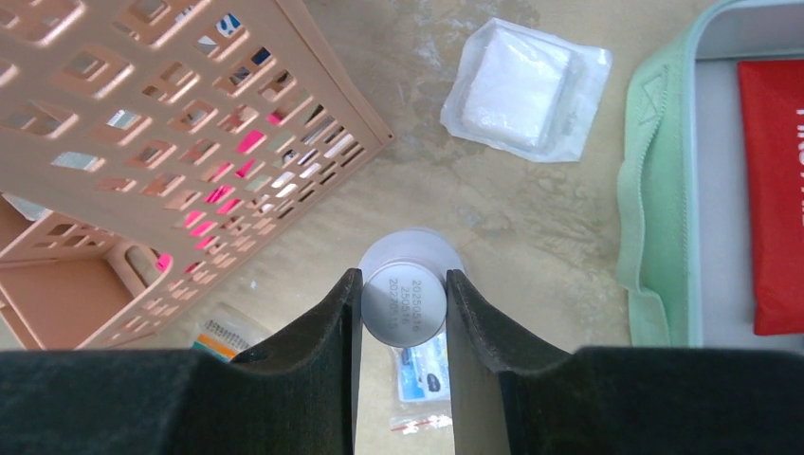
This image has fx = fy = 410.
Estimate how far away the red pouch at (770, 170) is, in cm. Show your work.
Real size: about 18.6 cm
Edges: (770, 62), (770, 334)
Size in pixels = 334 - 62 = 272 px
Depth = focal length * real size / size in pixels = 410 * 18.6 / 272 = 28.0 cm
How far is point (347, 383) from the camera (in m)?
0.107
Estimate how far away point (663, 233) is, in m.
0.244
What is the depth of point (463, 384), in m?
0.106
